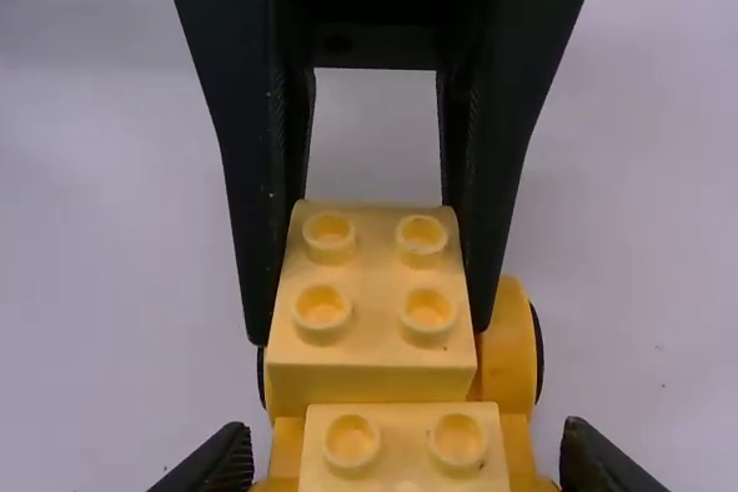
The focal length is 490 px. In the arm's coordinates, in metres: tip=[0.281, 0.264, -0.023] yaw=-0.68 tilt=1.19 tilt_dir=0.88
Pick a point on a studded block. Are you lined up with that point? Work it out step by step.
Studded block: at (403, 465)
Going straight down, the gripper lands at: (404, 450)
Error right in the image ≈ -0.001 m
Error up in the image ≈ -0.011 m
Image right, in the arm's axes = (cos(yaw), sin(yaw)) = (cos(-0.68), sin(-0.68)) = (0.778, -0.629)
Image up, in the arm's axes = (-sin(yaw), cos(yaw)) = (0.629, 0.778)
Move = error right × image right + error up × image up = -0.001 × (0.778, -0.629) + (-0.011) × (0.629, 0.778) = (-0.008, -0.008) m
Target = tip + move = (0.281, 0.264) + (-0.008, -0.008) = (0.273, 0.256) m
Length of the move = √((-0.008)² + (-0.008)²) = 0.011 m
Lined up (within 0.02 m)? 0.011 < 0.02, so yes
